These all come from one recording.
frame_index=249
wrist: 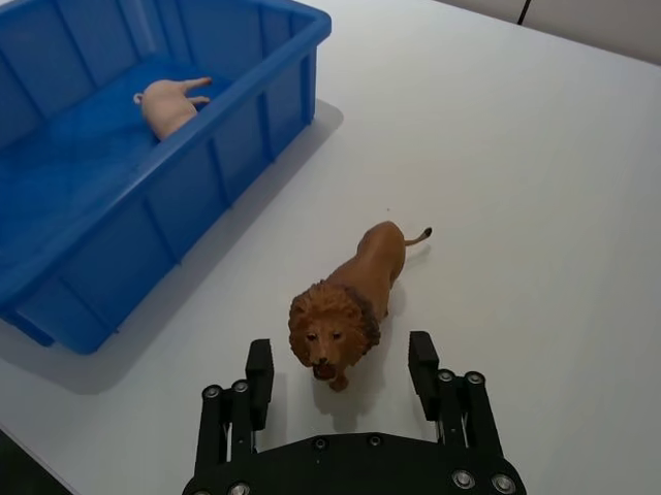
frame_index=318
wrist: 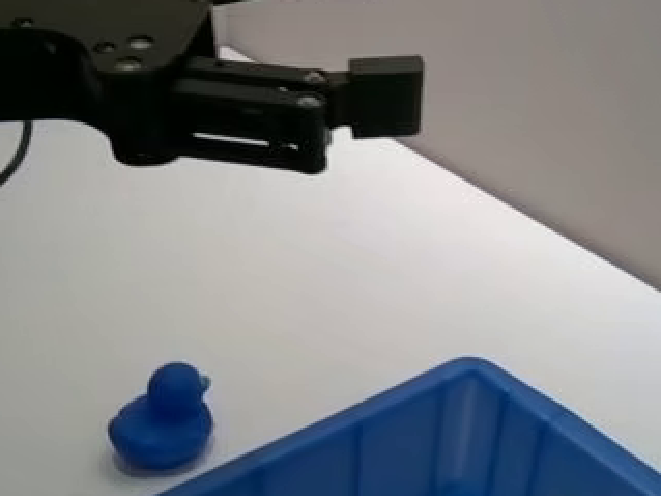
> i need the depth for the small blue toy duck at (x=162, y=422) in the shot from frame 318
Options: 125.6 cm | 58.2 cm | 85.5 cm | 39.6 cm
39.6 cm
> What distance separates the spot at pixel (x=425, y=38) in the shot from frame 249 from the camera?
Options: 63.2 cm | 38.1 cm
38.1 cm
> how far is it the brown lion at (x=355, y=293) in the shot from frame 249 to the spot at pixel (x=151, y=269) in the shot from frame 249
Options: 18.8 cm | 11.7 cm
11.7 cm
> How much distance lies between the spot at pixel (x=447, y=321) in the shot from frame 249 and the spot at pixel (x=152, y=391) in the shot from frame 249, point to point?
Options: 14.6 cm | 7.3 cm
14.6 cm
